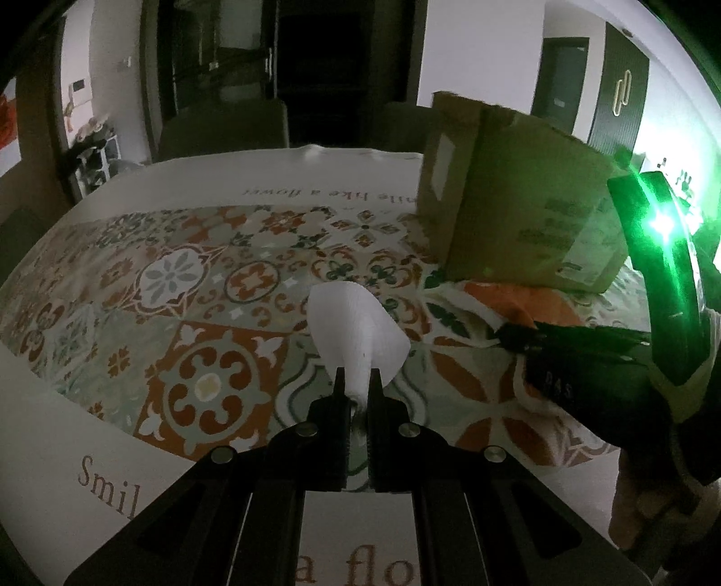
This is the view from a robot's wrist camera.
How far back from the lens is point (x=329, y=531)? Roughly is fine. Answer: approx. 10 cm
Report the point-to-point distance between point (x=559, y=225) and point (x=176, y=453). Roughly is fine. Answer: approx. 32 cm
Is it the case that point (x=428, y=213) lies farther from the camera than point (x=141, y=321)? (yes/no) Answer: yes
